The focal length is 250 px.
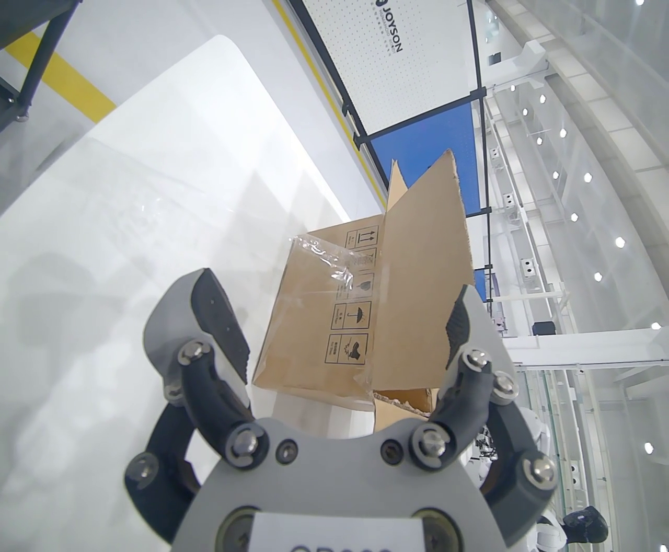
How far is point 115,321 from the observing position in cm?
19.8

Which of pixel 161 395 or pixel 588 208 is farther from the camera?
pixel 588 208

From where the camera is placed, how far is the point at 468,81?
184.1 centimetres

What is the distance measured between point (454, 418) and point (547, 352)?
574.4 centimetres

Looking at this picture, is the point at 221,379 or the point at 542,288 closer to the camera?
the point at 221,379

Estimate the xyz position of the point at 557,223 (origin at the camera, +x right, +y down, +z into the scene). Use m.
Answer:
(4.913, -1.183, 5.416)

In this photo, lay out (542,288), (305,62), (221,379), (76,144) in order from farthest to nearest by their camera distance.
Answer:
(542,288) > (305,62) > (76,144) > (221,379)

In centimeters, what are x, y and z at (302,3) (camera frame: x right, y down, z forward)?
(-25.9, -184.0, 156.1)

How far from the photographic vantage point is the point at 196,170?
10.94 inches

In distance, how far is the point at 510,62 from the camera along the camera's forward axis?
188.28 inches

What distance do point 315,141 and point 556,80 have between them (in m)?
6.446

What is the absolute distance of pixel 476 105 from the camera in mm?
2066

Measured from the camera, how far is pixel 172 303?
9.0cm

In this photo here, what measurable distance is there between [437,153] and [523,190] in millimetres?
4912

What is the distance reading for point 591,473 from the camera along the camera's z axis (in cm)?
420.7

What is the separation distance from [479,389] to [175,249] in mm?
280

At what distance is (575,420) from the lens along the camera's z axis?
4.761 metres

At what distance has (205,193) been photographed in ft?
0.937

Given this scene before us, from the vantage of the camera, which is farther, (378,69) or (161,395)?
(378,69)

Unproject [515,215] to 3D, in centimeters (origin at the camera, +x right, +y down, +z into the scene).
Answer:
(403.2, -140.3, 564.8)

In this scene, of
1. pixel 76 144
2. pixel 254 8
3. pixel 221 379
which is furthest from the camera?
pixel 254 8

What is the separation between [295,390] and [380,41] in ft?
7.614

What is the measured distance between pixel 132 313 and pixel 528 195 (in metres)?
7.506
